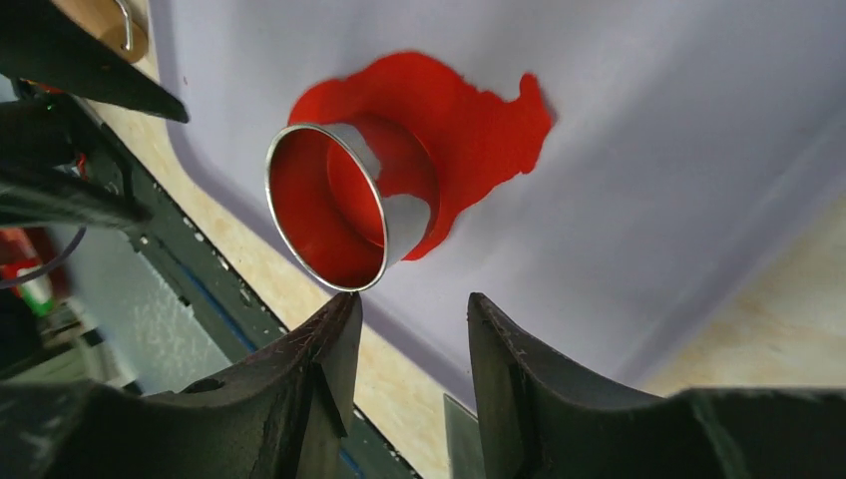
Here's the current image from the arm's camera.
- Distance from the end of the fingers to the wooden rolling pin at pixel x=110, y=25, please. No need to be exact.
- 27 centimeters
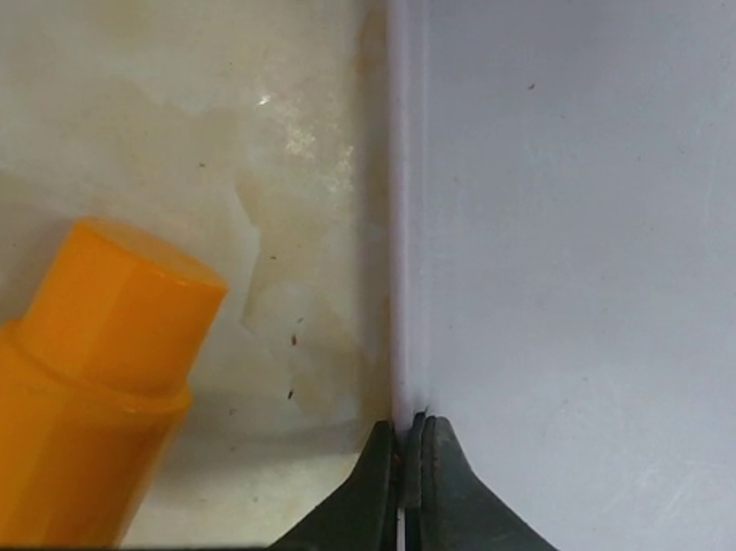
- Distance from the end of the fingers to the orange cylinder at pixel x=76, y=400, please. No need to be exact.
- 7 centimeters
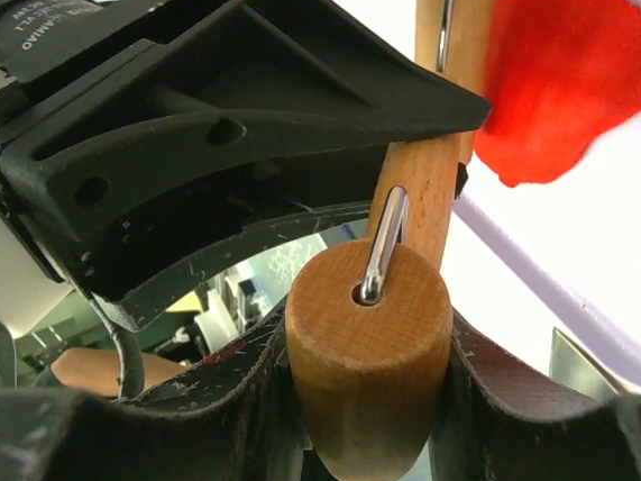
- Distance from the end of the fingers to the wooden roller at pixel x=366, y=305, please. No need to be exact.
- 6 centimeters
